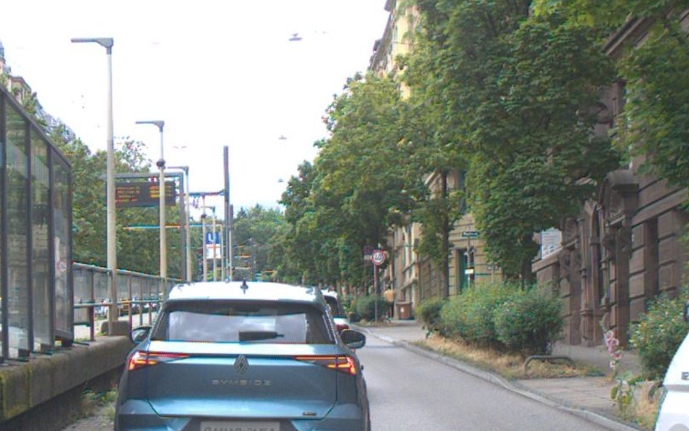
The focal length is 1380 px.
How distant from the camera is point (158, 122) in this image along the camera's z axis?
29.5 metres

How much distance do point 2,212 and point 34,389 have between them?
1.47 m

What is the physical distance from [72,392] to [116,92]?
7.11 m

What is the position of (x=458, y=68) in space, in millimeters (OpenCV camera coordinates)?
(2080, -2603, 26169)

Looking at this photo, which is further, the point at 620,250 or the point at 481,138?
the point at 620,250

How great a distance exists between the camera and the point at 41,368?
37.8ft

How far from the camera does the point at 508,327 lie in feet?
82.5

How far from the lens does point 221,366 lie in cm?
849

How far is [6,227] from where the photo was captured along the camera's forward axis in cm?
1117

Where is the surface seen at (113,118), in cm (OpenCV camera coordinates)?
(-334, -134, 1989)

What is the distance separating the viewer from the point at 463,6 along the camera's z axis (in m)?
25.7

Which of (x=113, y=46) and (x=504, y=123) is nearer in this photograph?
(x=113, y=46)

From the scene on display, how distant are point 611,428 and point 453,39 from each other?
11.2 m

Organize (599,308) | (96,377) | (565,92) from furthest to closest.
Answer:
(599,308) > (565,92) > (96,377)

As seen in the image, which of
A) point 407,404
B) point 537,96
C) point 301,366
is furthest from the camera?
point 537,96

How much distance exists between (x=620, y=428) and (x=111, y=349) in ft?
19.7

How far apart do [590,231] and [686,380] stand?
1100 inches

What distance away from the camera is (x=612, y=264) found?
31.8 meters

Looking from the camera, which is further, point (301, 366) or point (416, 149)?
point (416, 149)

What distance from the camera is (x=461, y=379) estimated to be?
83.3 feet

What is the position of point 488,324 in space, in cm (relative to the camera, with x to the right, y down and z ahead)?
(284, 206, 2780)

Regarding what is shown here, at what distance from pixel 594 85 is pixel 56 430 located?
1738 cm

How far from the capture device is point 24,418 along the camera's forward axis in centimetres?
1098
